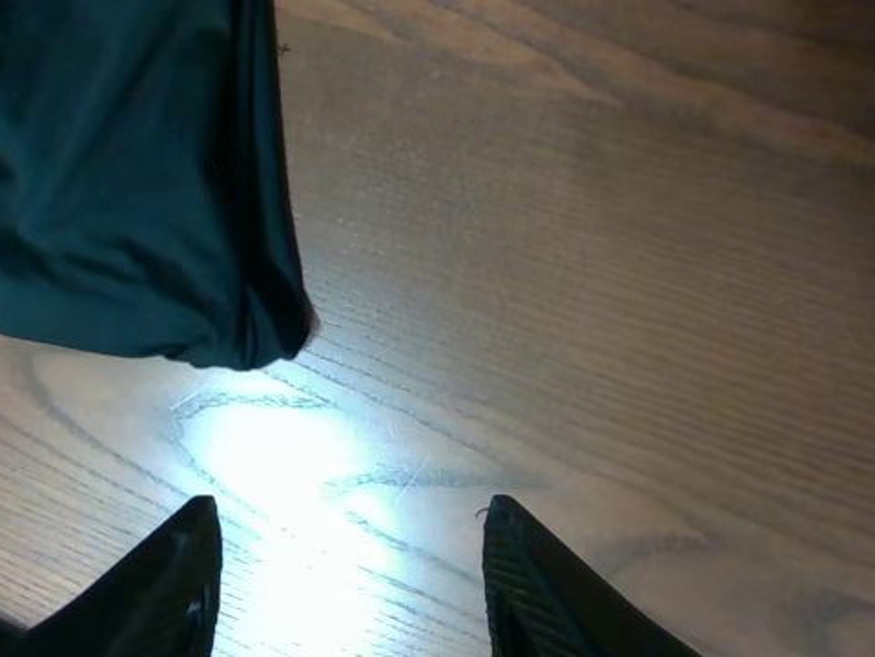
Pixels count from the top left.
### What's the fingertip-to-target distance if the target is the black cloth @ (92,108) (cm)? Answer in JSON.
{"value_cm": 29.2}

